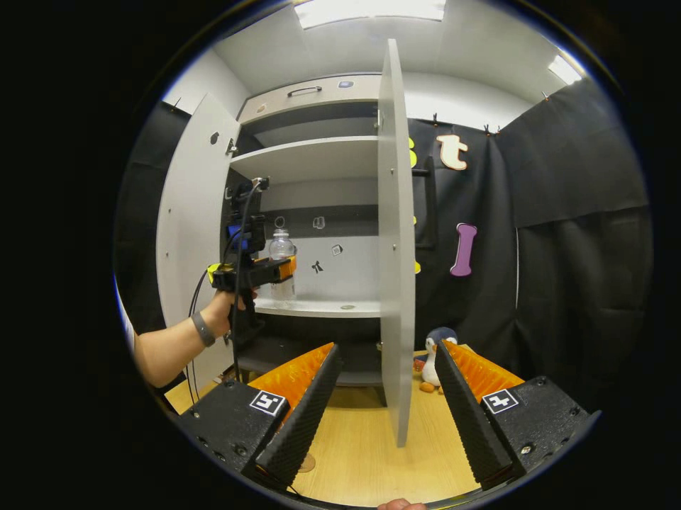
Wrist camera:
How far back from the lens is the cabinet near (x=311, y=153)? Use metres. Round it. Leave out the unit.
0.52
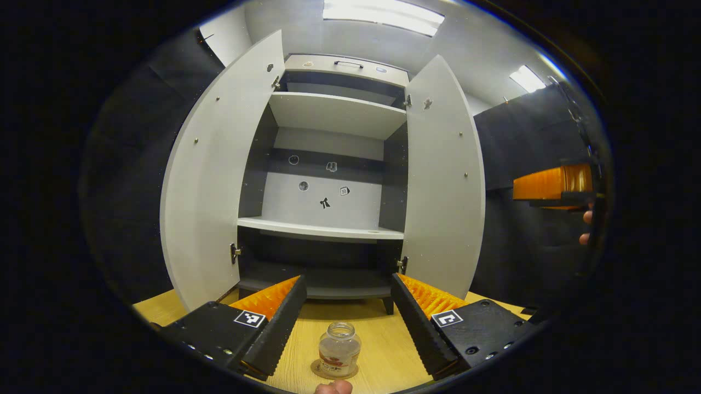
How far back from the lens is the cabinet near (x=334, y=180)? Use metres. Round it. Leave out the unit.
0.71
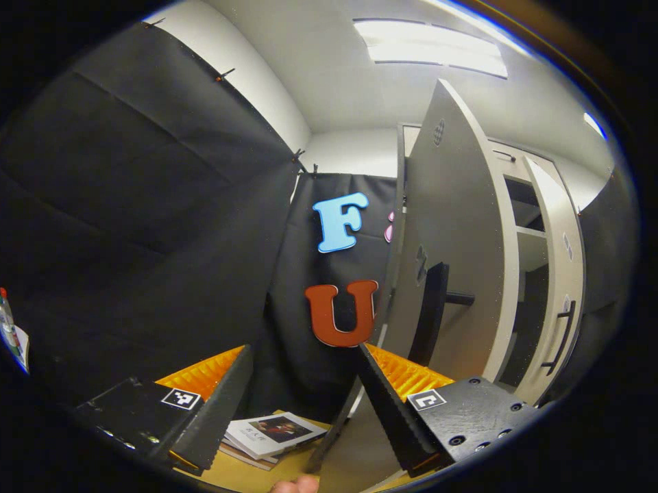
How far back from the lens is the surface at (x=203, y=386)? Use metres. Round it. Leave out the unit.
0.08
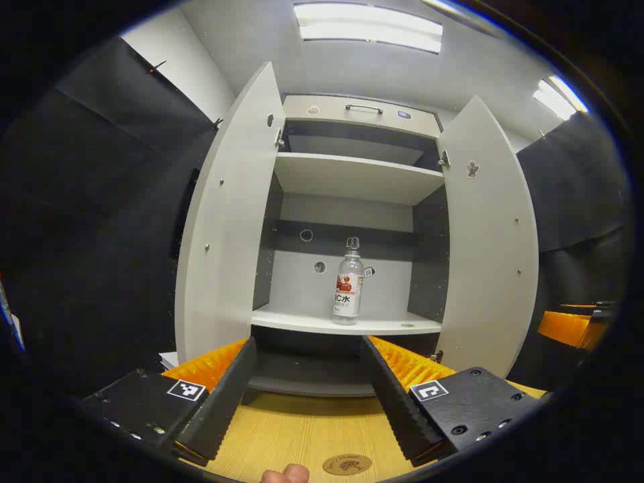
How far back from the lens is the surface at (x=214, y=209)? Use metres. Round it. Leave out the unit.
0.22
